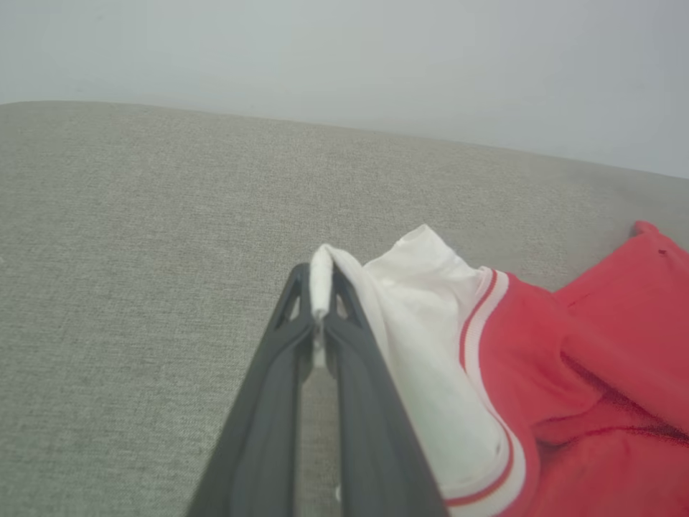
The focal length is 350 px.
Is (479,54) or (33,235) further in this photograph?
(479,54)

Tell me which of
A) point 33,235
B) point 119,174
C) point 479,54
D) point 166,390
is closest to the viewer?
point 166,390

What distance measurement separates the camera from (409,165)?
365mm

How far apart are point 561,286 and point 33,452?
0.33m

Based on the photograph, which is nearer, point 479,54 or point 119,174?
point 119,174

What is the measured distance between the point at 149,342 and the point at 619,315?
0.31 m

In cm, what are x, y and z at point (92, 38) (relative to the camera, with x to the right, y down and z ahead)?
(-37.8, -33.0, 49.2)

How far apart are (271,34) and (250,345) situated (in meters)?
0.49

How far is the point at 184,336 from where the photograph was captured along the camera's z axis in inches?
7.58

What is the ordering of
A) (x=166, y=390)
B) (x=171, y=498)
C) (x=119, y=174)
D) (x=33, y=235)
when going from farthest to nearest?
(x=119, y=174) > (x=33, y=235) > (x=166, y=390) > (x=171, y=498)

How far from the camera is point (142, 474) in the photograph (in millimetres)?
151

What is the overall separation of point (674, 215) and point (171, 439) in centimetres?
51.0

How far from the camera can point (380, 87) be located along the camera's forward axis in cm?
56.2

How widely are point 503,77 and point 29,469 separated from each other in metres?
0.69

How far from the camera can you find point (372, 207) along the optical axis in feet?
0.98

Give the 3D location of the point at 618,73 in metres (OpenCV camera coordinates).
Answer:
(0.455, -0.307, 0.566)

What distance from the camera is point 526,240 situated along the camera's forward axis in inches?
11.69

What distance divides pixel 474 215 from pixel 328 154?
6.19 inches

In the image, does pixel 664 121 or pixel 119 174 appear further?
pixel 664 121

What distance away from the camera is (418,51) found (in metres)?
0.53

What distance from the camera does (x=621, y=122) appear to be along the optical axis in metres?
0.63

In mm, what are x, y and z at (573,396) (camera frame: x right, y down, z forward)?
(123, 75, 192)

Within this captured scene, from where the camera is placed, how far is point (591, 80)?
57.1cm
